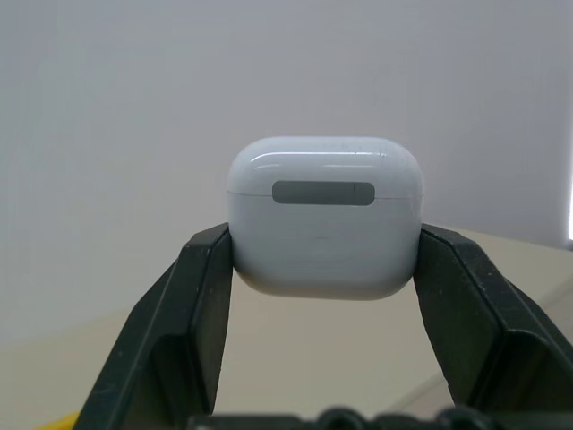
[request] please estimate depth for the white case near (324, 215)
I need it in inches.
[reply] The white case near (324, 215) sits about 3.4 inches away.
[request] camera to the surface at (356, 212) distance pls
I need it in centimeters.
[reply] 8.4 centimeters, roughly.
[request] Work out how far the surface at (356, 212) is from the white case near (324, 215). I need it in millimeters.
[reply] It's about 8 millimeters.
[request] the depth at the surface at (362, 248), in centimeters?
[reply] I'd estimate 8.6 centimeters.
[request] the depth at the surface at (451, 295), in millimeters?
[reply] That's 73 millimeters.
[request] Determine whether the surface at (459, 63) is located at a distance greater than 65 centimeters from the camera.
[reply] Yes
